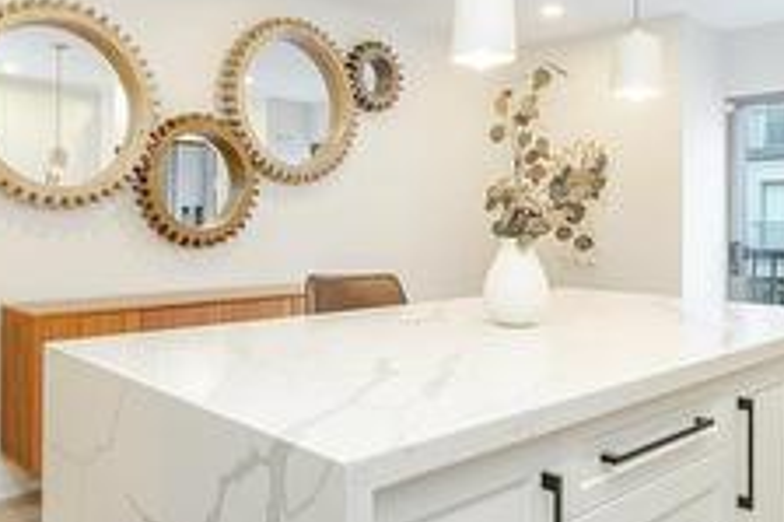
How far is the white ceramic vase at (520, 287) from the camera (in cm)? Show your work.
Edges: (515, 238), (515, 326)
Actual size: about 23.2 cm
Size in pixels = 326 - 238 = 88 px
Focal length: about 710 px
Depth = focal length * actual size / size in pixels = 710 * 23.2 / 88 = 187.2 cm
